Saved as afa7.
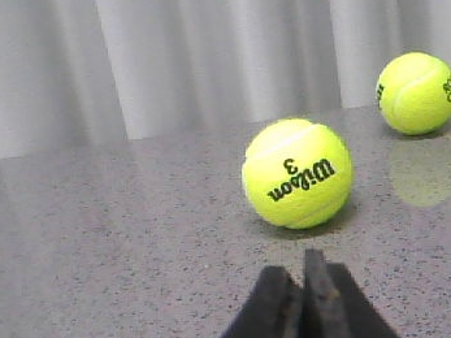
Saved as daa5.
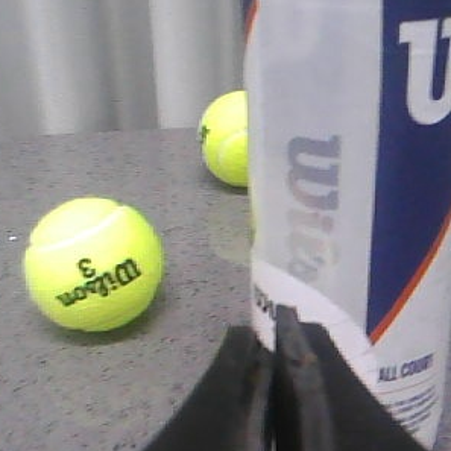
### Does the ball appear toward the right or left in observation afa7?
right

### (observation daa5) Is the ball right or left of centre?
left

